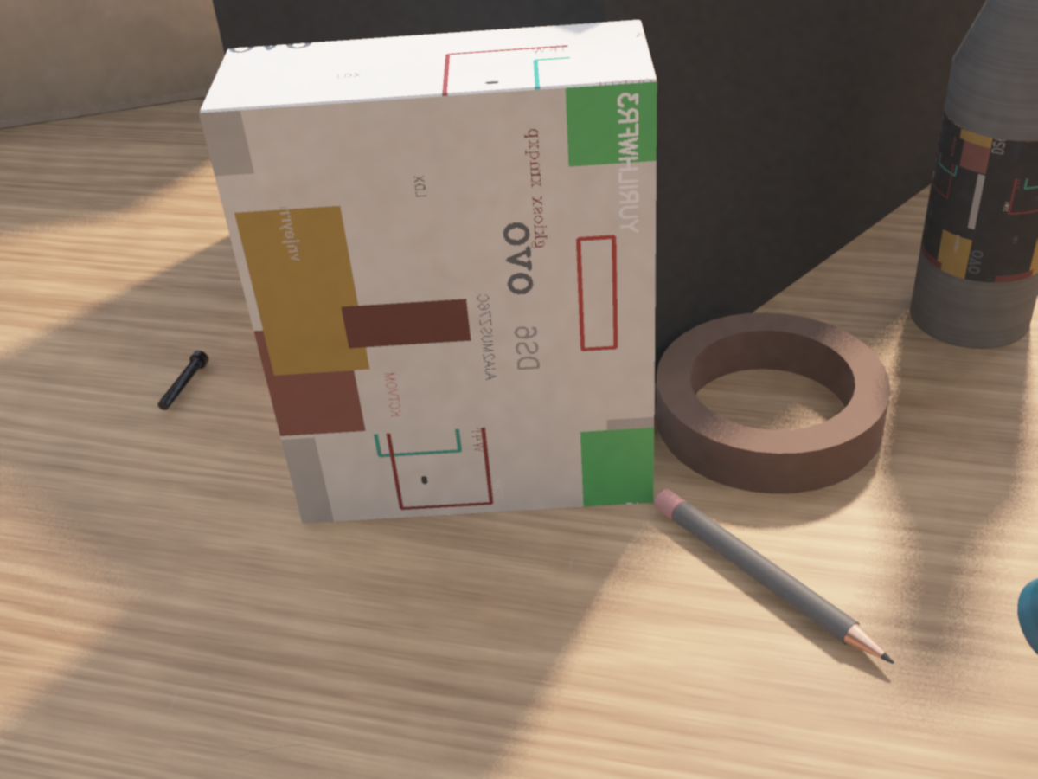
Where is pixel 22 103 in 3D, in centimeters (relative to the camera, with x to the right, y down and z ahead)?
(-36.9, -21.2, 86.6)

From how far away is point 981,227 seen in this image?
0.551 m

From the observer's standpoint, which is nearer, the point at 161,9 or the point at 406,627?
the point at 406,627

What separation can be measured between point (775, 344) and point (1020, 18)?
18.1 cm

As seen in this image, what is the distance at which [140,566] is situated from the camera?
509 millimetres

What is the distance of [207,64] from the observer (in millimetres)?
877

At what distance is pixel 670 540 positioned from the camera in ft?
1.641

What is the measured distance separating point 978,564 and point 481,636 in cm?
20.6

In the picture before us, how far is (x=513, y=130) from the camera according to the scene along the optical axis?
40.6 centimetres

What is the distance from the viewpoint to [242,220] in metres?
0.426

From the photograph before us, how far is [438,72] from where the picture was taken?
41.2cm

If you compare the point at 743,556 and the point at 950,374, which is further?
the point at 950,374

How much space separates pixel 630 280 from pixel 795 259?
224 millimetres

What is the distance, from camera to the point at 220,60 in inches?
34.50

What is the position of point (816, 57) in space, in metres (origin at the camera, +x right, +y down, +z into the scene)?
(0.145, -0.162, 0.569)

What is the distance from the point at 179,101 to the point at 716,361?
0.524 m

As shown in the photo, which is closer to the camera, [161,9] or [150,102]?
[161,9]
